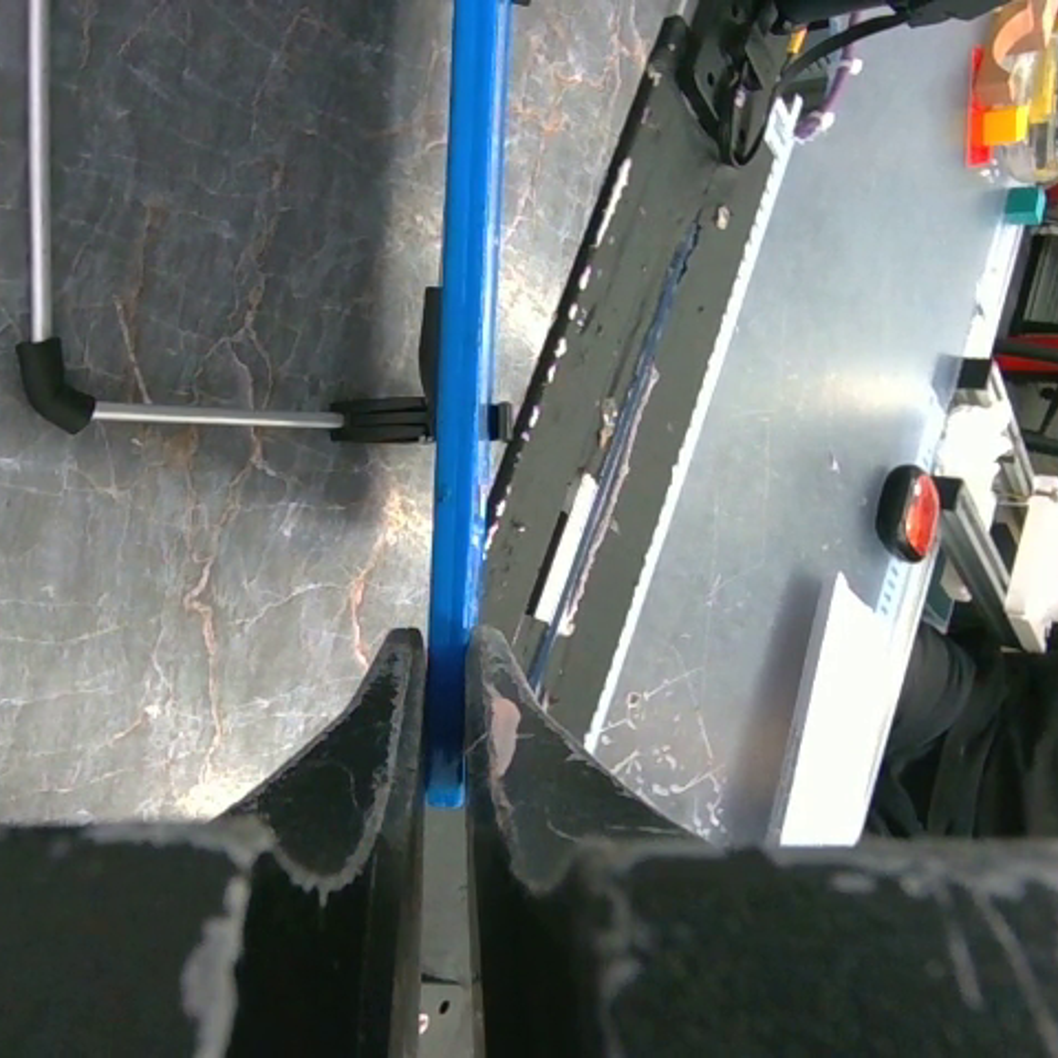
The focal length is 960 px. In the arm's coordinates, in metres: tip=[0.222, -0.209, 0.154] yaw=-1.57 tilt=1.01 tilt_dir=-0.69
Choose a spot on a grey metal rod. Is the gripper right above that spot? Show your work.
Grey metal rod: at (115, 413)
Where the gripper would land: (49, 538)
Error right in the image ≈ 0.019 m
Error up in the image ≈ 0.032 m
Image right, in the arm's axes = (cos(yaw), sin(yaw)) = (cos(-1.57), sin(-1.57)) = (0.001, -1.000)
Image up, in the arm's axes = (-sin(yaw), cos(yaw)) = (1.000, 0.001)
Move = error right × image right + error up × image up = 0.019 × (0.001, -1.000) + 0.032 × (1.000, 0.001) = (0.032, -0.019) m
Goal = tip + move = (0.222, -0.209) + (0.032, -0.019) = (0.254, -0.228) m
Length of the move = √(0.032² + (-0.019)²) = 0.037 m
Lined up (within 0.02 m)? 0.037 ≥ 0.02, so no
